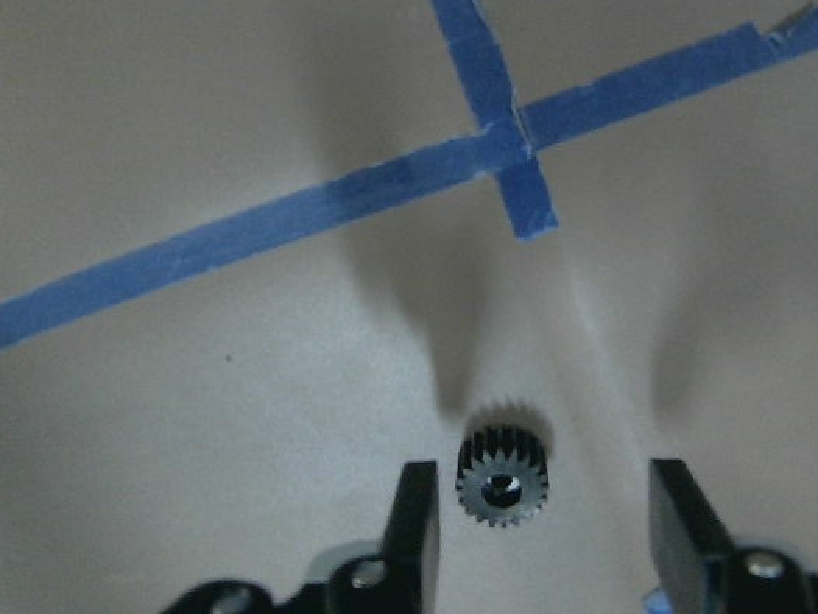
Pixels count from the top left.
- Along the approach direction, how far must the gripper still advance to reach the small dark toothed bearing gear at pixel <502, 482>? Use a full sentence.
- In the gripper's forward direction, the gap from the tips to the small dark toothed bearing gear at pixel <502, 482> measures 0.009m.
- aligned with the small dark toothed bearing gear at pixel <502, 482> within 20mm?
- Yes.
